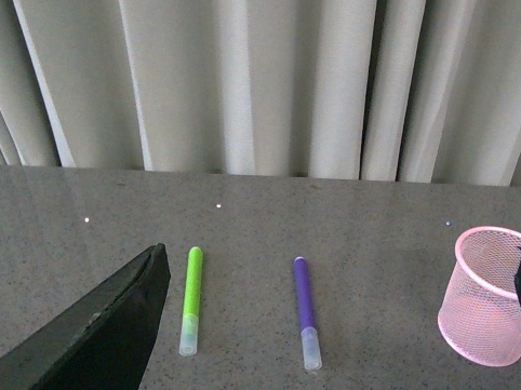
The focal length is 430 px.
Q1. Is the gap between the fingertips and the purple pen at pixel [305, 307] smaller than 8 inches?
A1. No

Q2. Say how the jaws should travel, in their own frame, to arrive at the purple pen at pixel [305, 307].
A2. Left by 0.1 inches, down by 10.4 inches and forward by 9.0 inches

